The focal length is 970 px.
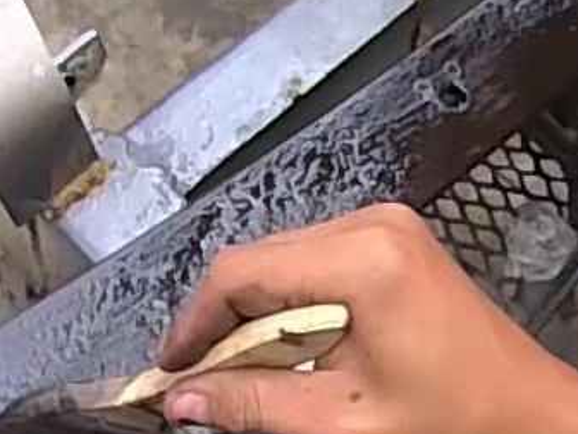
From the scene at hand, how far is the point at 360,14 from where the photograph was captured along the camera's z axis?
1.681 ft

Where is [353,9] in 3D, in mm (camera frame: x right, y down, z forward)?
(34, -108, 513)

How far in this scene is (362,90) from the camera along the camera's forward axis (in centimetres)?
50.2

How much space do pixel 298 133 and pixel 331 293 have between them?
0.763 ft

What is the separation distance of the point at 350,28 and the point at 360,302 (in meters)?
0.284

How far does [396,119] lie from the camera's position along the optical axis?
0.499 meters

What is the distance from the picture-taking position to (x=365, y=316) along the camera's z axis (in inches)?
9.88

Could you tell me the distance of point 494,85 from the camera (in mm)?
524

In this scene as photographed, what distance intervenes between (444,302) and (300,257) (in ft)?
0.130

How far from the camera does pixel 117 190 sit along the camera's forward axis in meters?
0.447

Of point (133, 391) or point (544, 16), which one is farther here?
point (544, 16)

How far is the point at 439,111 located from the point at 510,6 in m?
0.088

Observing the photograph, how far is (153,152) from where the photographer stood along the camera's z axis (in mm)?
460

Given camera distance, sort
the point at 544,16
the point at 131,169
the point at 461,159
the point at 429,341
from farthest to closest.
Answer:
the point at 544,16
the point at 461,159
the point at 131,169
the point at 429,341

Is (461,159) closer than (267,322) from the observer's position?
No

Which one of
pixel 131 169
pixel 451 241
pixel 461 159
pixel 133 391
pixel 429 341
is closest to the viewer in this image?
pixel 429 341

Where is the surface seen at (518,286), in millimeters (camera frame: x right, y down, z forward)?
(228, 69, 967)

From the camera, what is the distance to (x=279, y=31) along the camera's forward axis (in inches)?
19.88

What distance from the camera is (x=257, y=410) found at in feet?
0.873

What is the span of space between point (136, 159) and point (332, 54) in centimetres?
11.7

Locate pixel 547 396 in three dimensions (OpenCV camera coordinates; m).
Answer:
(0.069, 0.048, 0.259)

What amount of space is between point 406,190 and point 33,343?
0.195m

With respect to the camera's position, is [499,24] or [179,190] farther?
[499,24]
